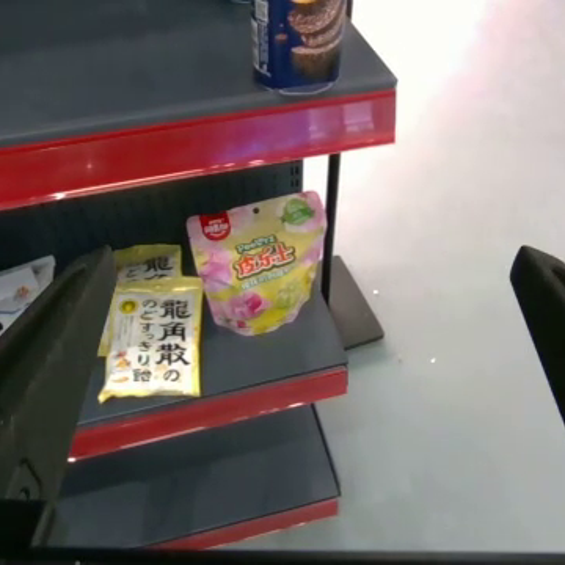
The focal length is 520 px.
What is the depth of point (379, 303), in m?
1.493
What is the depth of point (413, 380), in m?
1.353
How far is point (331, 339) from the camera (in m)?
0.775
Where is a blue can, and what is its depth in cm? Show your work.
Location: (298, 25)
Endpoints: (253, 47), (341, 47)
Span in the image = 341 - 253 = 88 px
Physical span ≈ 6.3 cm
Depth = focal length × physical span / span in the image = 520 × 6.3 / 88 = 37.2 cm
